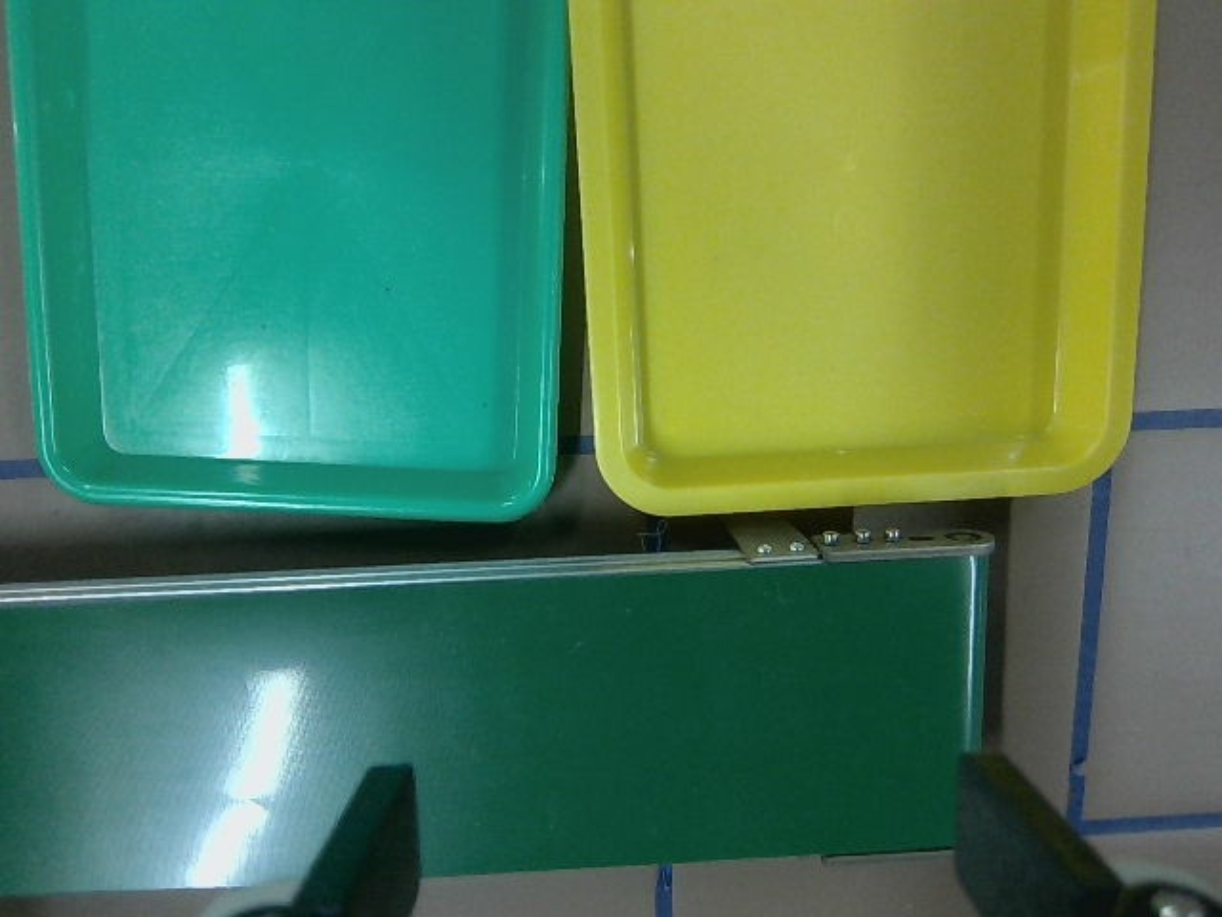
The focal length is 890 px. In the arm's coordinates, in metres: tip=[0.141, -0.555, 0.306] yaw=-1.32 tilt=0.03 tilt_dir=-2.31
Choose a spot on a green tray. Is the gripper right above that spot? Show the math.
Green tray: pixel (294, 201)
Spot straight below the gripper: (630, 499)
Gap right in the image ~ -0.159 m
Gap up in the image ~ 0.147 m
Image right, in the arm's axes = (cos(yaw), sin(yaw)) = (cos(-1.32), sin(-1.32)) = (0.248, -0.969)
Image up, in the arm's axes = (-sin(yaw), cos(yaw)) = (0.969, 0.248)
Move = gap right * image right + gap up * image up = -0.159 * (0.248, -0.969) + 0.147 * (0.969, 0.248) = (0.103, 0.191) m
Goal = tip + move = (0.141, -0.555) + (0.103, 0.191) = (0.244, -0.364) m
Distance to move = sqrt(0.103**2 + 0.191**2) = 0.217 m
Lined up (within 0.02 m)? 0.217 >= 0.02, so no
